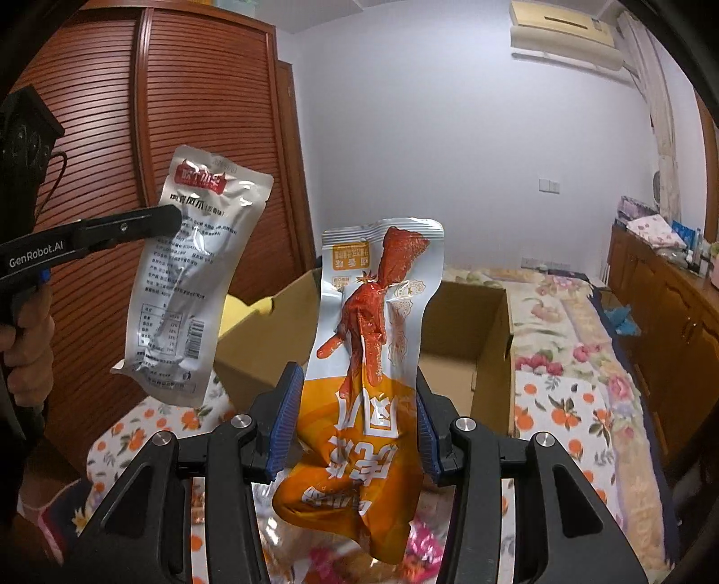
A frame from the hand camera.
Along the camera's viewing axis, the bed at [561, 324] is 33.4 inches out.
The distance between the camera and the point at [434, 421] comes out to 3.2 inches.
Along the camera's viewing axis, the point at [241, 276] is 43.0 inches out.
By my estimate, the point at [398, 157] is 73.8 inches from the camera.
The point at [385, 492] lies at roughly 3.5 inches from the camera.
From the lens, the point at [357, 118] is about 72.2 inches away.
